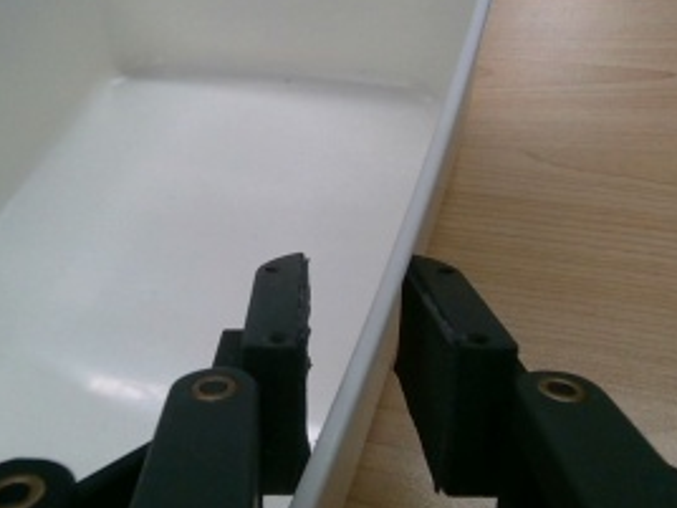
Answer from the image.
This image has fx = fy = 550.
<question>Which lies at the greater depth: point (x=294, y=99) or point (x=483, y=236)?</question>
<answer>point (x=294, y=99)</answer>
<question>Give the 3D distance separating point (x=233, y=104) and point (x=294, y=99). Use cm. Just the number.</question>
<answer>2.9</answer>
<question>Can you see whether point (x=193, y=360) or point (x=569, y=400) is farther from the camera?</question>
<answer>point (x=193, y=360)</answer>
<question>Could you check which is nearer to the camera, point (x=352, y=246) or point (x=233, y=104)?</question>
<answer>point (x=352, y=246)</answer>
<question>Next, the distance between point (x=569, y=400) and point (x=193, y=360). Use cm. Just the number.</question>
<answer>13.6</answer>
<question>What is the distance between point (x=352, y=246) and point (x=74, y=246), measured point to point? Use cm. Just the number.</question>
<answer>11.2</answer>
